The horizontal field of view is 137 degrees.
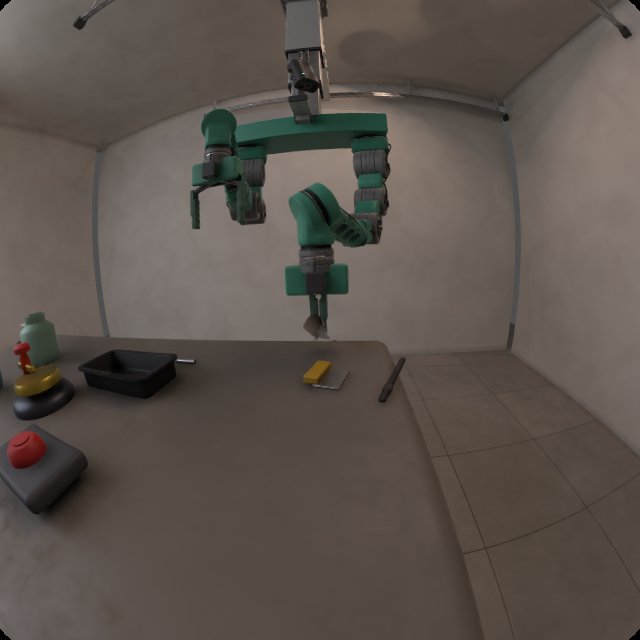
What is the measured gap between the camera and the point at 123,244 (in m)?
2.429

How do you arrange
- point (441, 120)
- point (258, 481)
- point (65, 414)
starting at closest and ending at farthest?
point (258, 481)
point (65, 414)
point (441, 120)

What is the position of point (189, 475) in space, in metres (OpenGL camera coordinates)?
(-0.121, -0.144, -0.199)

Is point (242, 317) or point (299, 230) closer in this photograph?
point (299, 230)

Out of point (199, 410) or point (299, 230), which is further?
point (299, 230)

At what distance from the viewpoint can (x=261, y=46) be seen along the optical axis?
4.044 feet

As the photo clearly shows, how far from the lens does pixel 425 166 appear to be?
78.84 inches

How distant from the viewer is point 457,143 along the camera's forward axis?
6.235 feet

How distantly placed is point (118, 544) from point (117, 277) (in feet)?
11.104

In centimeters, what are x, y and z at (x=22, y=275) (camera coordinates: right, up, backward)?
(-287.1, 42.9, -140.0)

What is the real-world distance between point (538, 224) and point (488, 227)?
1.664ft

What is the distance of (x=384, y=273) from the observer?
2282 millimetres

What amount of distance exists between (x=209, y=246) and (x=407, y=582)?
8.730 feet

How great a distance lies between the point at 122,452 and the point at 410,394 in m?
1.759

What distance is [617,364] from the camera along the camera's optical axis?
0.882 m

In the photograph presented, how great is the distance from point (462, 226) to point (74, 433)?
2.671 meters

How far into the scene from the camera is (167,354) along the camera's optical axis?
0.404 metres

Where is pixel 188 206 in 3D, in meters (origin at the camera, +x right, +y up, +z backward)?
(-1.303, 1.124, -2.275)

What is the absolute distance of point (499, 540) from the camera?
1.880 feet

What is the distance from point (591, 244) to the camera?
1.082m

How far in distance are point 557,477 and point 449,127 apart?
9.153 ft

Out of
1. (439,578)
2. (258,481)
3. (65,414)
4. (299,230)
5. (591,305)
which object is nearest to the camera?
(439,578)

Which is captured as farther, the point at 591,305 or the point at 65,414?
the point at 591,305
